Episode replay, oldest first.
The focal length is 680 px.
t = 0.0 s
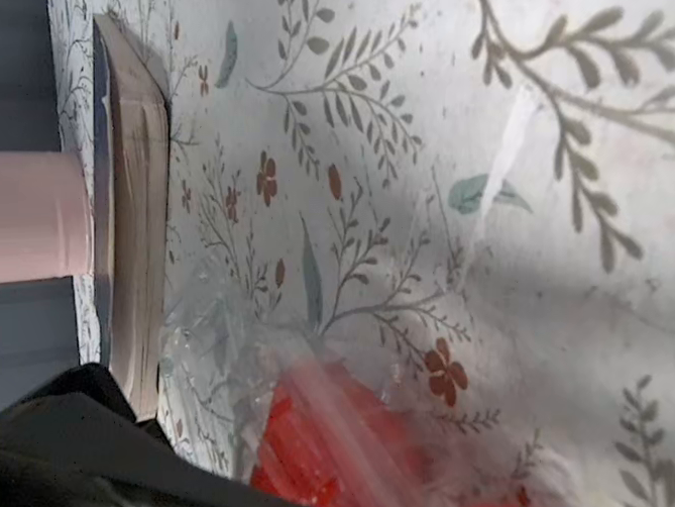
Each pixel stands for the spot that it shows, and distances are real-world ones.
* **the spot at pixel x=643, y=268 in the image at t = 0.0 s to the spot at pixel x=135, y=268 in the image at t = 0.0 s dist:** 29.1 centimetres.
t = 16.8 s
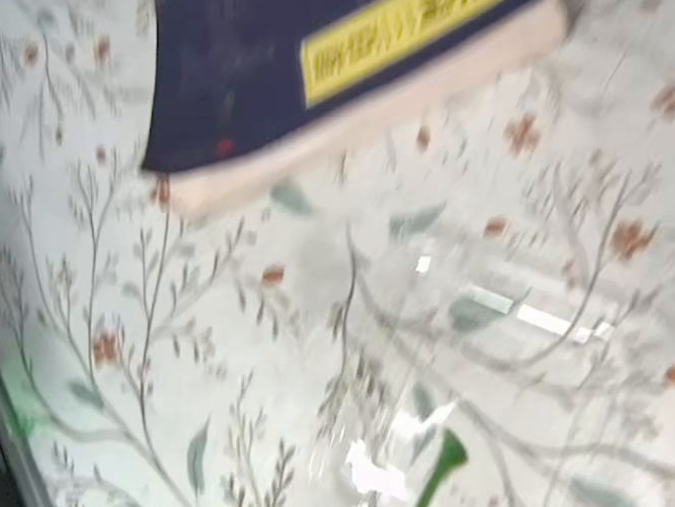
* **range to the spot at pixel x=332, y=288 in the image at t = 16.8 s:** 28.3 centimetres.
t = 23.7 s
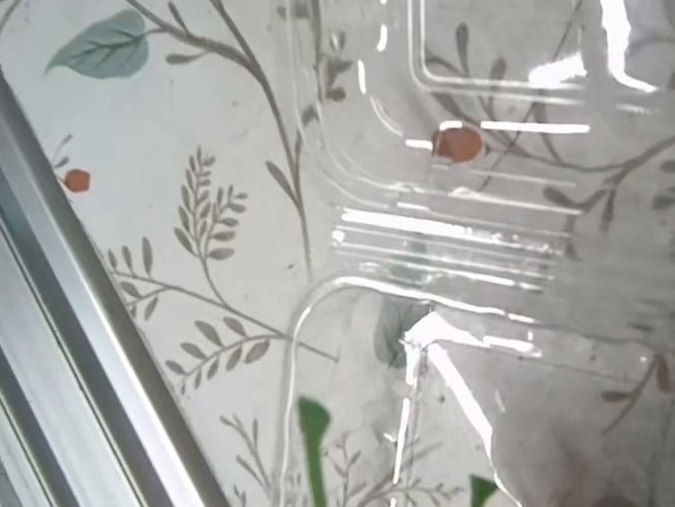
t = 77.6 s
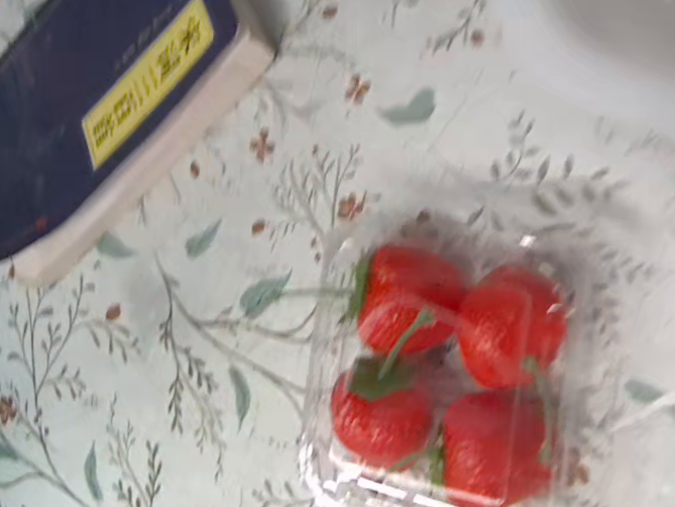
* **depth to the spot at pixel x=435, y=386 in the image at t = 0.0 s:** 15.1 centimetres.
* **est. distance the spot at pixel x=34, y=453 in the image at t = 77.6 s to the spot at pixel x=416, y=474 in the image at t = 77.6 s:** 24.9 centimetres.
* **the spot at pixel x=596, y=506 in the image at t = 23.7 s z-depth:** 12.9 centimetres.
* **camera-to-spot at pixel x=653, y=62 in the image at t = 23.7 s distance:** 12.1 centimetres.
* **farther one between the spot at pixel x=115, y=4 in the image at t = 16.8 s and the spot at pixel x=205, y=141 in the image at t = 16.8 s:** The spot at pixel x=115, y=4 in the image at t = 16.8 s.
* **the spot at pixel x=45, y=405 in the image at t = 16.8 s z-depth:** 35.1 centimetres.
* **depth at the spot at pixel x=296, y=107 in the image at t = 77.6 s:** 32.2 centimetres.
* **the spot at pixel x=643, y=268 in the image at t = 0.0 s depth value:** 9.8 centimetres.
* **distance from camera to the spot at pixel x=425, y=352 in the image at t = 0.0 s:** 15.3 centimetres.
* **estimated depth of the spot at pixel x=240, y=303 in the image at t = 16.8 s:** 30.6 centimetres.
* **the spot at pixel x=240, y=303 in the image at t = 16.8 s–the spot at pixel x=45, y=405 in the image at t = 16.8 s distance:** 11.8 centimetres.
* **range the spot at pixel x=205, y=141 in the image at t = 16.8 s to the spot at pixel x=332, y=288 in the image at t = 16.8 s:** 8.2 centimetres.
